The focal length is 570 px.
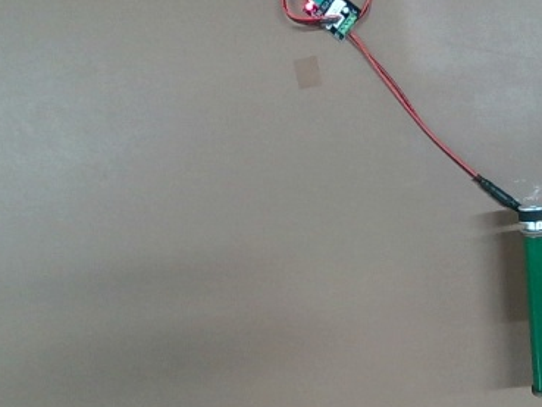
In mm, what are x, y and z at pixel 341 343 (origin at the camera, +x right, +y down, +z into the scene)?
(75, 147, 593)

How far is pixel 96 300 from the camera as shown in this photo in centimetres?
62.9

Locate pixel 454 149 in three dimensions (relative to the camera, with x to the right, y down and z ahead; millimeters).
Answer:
(185, -55, 557)

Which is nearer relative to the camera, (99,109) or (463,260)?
(463,260)

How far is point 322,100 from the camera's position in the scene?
1.882 feet

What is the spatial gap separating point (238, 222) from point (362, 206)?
0.129 m

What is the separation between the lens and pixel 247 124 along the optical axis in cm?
58.7

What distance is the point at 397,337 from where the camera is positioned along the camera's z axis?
58.3 cm

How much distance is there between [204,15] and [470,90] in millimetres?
276

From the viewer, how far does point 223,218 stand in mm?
600

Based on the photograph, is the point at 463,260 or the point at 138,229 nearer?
the point at 463,260

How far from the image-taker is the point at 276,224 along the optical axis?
1.942 feet

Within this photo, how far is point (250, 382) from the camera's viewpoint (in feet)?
2.006

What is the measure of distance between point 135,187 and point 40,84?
0.467 ft

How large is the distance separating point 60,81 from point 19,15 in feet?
0.252

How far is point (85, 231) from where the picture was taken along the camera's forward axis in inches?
24.54

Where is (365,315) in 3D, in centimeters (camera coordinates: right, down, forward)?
(9.9, 11.7, 58.6)

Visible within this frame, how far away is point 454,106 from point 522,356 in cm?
26.9

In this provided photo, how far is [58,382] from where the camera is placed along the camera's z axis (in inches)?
25.35

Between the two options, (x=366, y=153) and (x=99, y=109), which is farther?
(x=99, y=109)

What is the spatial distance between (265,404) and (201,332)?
0.103 m
